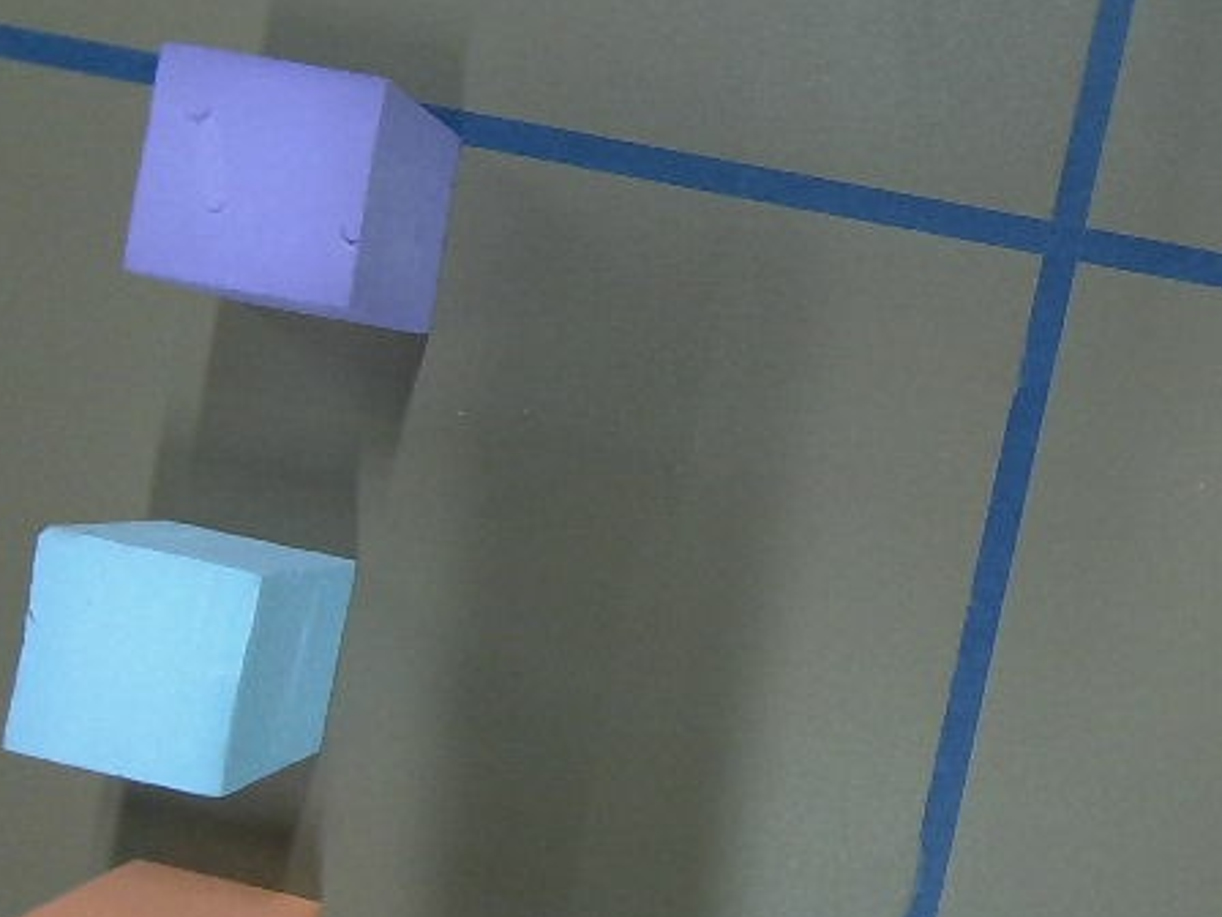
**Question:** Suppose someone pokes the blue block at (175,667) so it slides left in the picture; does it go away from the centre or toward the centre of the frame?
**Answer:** Away from the centre

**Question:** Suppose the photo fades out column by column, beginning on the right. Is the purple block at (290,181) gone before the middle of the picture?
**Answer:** No

